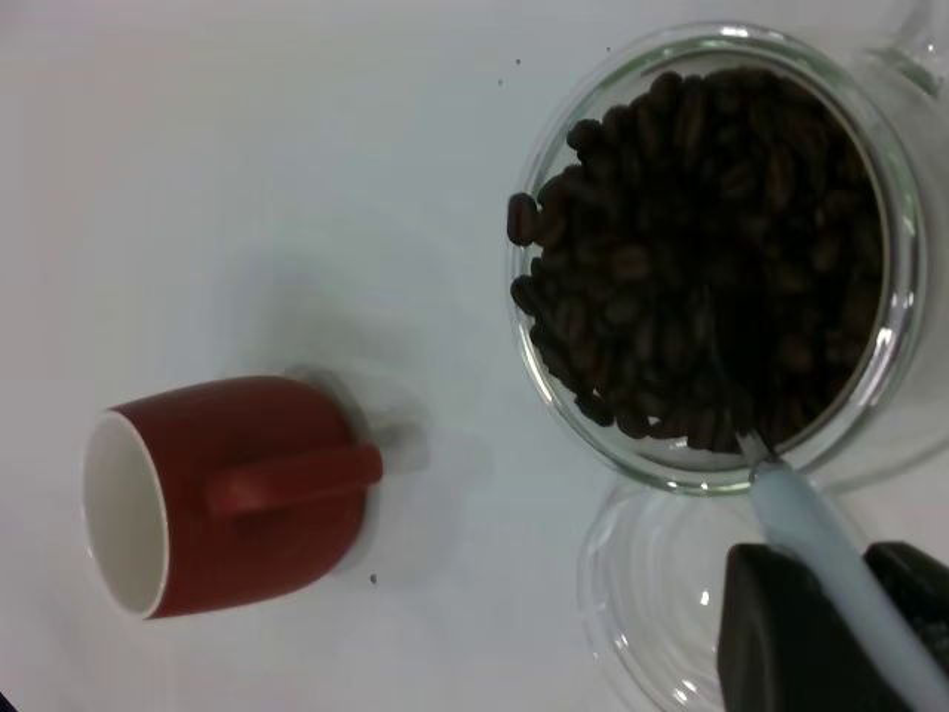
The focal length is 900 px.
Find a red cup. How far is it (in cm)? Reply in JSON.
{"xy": [226, 488], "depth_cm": 31.9}
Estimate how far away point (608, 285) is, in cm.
19.3
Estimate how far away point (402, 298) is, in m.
0.356
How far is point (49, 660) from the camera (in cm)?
69.4
